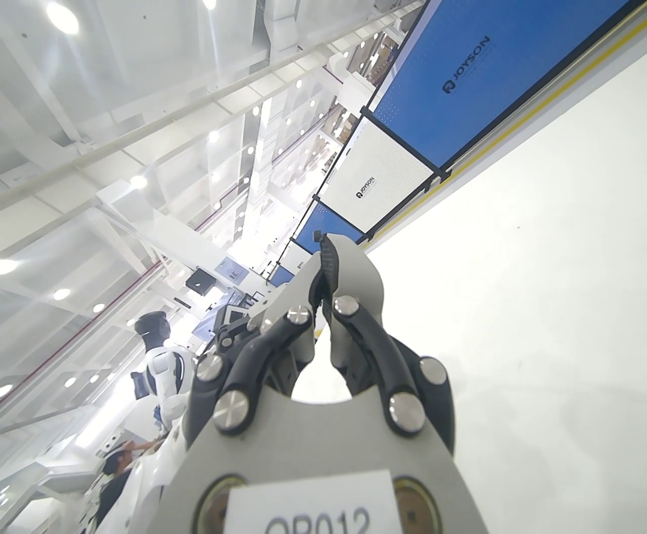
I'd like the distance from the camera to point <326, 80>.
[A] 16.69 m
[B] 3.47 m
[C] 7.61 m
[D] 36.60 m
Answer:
C
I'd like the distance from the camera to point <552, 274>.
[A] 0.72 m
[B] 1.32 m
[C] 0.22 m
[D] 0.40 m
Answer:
C
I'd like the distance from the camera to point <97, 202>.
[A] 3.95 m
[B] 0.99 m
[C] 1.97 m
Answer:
A
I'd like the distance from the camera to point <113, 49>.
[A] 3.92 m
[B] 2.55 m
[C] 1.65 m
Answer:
A
